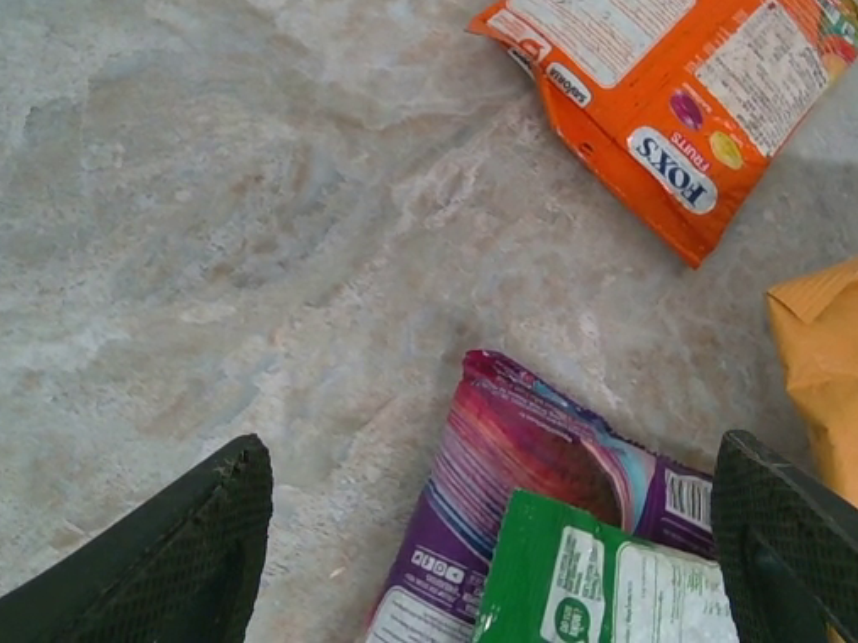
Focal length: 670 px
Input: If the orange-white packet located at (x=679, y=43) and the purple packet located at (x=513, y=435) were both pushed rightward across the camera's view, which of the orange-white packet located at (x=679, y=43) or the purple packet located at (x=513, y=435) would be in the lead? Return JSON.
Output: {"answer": "the orange-white packet"}
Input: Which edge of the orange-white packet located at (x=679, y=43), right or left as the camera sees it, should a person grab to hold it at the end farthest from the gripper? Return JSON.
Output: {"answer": "right"}
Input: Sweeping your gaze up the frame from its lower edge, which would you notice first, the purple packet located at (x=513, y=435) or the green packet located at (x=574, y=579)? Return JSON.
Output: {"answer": "the green packet"}
